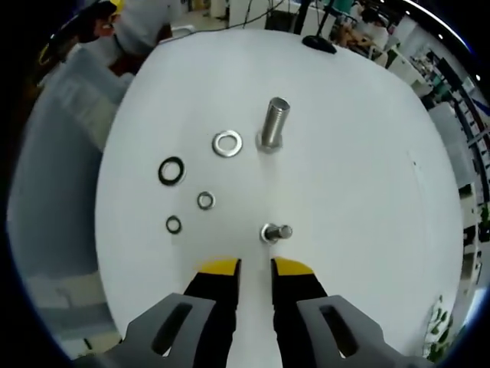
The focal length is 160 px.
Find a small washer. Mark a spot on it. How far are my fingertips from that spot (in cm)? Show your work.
Where the fingertips would meet: pixel (255, 261), depth ≈ 12.5 cm
Small washer: pixel (222, 152), depth ≈ 18.2 cm
Forward = object depth − fingertip depth = 18.2 − 12.5 = 5.7 cm
Right of the fingertips ≈ -3.6 cm
Down from the fingertips ≈ -10.1 cm
Straight-line distance = √(forward² + right² + down²) = √(5.7² + (-3.6)² + (-10.1)²) = 12.1 cm
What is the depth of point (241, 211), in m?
0.165
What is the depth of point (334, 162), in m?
0.191
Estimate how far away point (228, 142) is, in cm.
18.7
